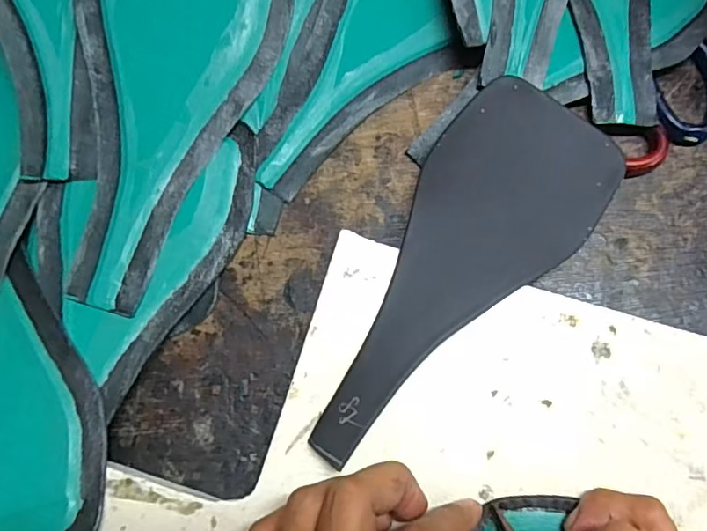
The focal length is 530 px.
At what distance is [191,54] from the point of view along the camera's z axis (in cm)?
28.7

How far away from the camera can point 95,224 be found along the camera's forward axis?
0.937 ft

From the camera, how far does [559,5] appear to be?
0.29 meters

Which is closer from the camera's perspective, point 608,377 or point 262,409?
point 608,377

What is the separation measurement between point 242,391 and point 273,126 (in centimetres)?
14.2

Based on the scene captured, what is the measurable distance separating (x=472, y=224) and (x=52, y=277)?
8.41 inches

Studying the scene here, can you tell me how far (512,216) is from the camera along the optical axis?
261mm

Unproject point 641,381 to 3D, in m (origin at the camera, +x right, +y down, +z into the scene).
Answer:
(0.134, 0.054, 0.237)

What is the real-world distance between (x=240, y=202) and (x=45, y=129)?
10.6 cm

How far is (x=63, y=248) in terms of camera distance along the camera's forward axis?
0.29 meters

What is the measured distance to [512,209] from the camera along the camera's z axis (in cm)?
26.2

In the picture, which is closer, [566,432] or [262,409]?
[566,432]

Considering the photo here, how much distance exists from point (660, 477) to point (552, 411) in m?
0.05

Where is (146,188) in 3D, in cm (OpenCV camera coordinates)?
(-10.7, -4.0, 28.7)

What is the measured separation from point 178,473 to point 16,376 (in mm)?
89

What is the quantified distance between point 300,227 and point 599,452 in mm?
184

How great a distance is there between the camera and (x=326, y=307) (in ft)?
0.86

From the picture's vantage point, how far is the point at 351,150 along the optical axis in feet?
0.99

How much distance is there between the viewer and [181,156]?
29.0 centimetres

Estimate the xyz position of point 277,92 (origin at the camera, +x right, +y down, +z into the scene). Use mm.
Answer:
(-41, -96, 297)
